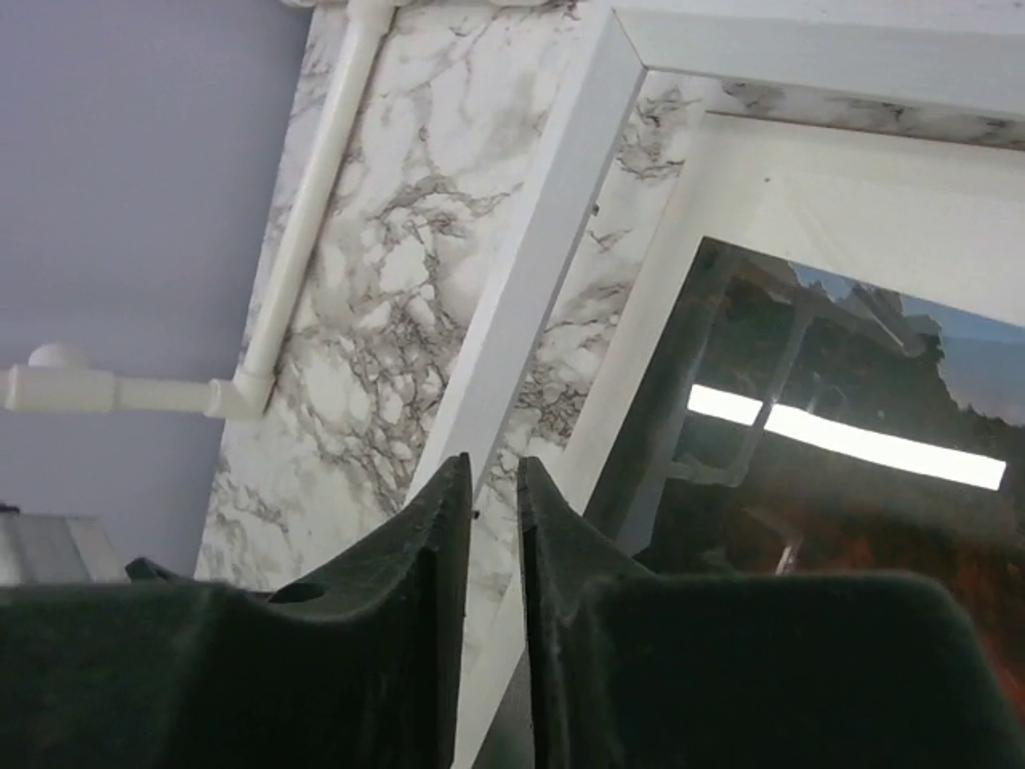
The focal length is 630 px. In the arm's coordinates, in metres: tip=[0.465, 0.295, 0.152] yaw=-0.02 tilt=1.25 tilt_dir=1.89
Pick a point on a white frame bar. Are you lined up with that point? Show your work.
White frame bar: at (788, 40)
Where the gripper would land if lowered straight down: (749, 496)
Offset right in the image ~ 0.056 m
Offset up in the image ~ 0.132 m
Image right, in the arm's axes = (cos(yaw), sin(yaw)) = (cos(-0.02), sin(-0.02)) = (1.000, -0.020)
Image up, in the arm's axes = (-sin(yaw), cos(yaw)) = (0.020, 1.000)
Move = offset right * image right + offset up * image up = 0.056 * (1.000, -0.020) + 0.132 * (0.020, 1.000) = (0.059, 0.131) m
Goal = tip + move = (0.465, 0.295) + (0.059, 0.131) = (0.524, 0.426) m
Length of the move = sqrt(0.059**2 + 0.131**2) = 0.144 m
Lined up (within 0.02 m)? 0.144 >= 0.02, so no
